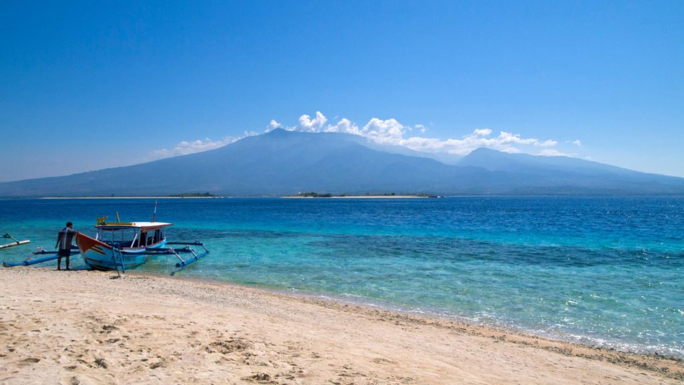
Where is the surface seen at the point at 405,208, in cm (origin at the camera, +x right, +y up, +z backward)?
(1175, -301, -7412)

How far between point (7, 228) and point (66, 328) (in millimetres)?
38636

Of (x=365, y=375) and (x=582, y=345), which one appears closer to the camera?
(x=365, y=375)

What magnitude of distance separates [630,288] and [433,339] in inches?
361

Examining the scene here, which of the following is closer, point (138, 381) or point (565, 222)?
point (138, 381)

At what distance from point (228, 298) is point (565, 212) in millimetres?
61493

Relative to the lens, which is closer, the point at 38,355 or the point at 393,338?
the point at 38,355

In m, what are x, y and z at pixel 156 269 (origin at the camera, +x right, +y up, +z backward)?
(-8.15, -3.39, -17.69)

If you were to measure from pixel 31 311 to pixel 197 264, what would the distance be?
1119cm

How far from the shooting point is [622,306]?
11164mm

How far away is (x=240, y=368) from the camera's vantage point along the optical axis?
221 inches

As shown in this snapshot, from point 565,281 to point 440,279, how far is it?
14.3ft

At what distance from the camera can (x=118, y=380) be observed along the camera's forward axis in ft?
16.6

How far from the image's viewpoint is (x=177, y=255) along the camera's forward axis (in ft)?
58.5

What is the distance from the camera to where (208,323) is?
7.77 metres

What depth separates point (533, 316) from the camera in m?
10.5

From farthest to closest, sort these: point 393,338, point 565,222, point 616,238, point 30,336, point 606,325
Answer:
point 565,222
point 616,238
point 606,325
point 393,338
point 30,336

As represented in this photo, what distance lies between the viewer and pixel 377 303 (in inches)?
465

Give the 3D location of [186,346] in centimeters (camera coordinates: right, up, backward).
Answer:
(-246, -243, -636)

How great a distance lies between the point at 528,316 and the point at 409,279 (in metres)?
4.94

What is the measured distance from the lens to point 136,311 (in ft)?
27.5

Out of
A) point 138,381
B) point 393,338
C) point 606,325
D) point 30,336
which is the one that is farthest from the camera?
point 606,325

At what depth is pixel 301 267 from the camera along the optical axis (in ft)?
58.3
